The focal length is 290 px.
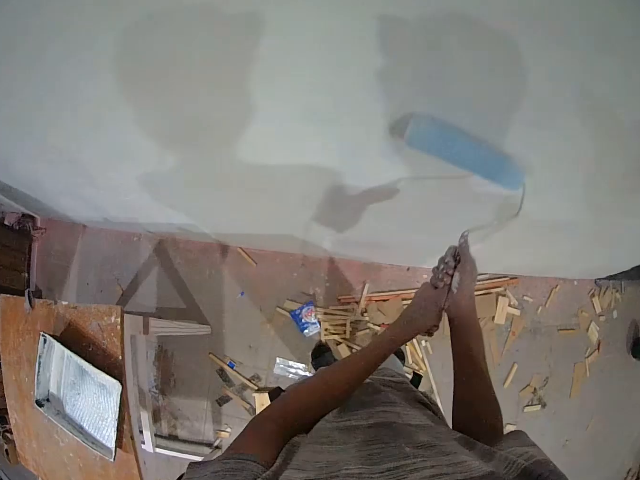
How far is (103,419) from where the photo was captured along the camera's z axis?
512mm

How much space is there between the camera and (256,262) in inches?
59.15

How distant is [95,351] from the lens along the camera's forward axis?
588mm

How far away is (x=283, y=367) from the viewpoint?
4.502 ft

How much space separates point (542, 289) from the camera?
1.510m

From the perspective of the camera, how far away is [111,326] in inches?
24.65

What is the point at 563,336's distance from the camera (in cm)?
149.8

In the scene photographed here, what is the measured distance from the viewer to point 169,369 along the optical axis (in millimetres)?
1324

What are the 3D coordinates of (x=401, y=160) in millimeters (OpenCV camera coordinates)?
(168, -162, 567)

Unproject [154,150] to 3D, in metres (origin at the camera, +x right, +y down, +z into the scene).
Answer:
(-0.426, -0.229, 0.637)

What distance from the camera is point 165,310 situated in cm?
147.0

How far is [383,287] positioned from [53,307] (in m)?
1.483

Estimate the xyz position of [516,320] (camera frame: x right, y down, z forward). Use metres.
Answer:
(1.218, 0.504, 1.444)

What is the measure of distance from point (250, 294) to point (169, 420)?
2.934 feet
